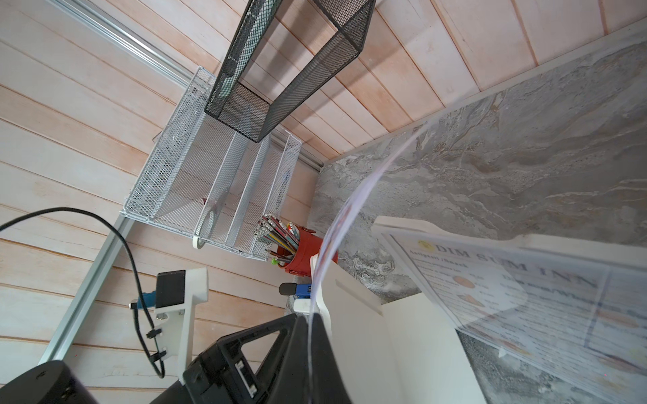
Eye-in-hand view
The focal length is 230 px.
Quick one: depth of the spot at (67, 268)?
A) 117 mm
B) 462 mm
C) 233 mm
-> B
What distance is the spot at (92, 172) from the camera at?
A) 503 mm
B) 312 mm
-> A
Tell me which of the spot at (517, 52) and the spot at (575, 340) sits nearer to the lens.
A) the spot at (575, 340)
B) the spot at (517, 52)
-> A
If I'm looking through this camera, how far away is the spot at (75, 55)?
A) 508 mm
B) 239 mm
-> A
So how far is the spot at (532, 136) from the spot at (67, 268)?
A) 857 mm
B) 427 mm
-> A
How far back from the lens is the spot at (532, 136)?
A) 324 mm
B) 204 mm
C) 128 mm
-> A
What's the camera depth reading for the spot at (455, 239)?
A) 154 mm
B) 68 mm
C) 102 mm
-> A
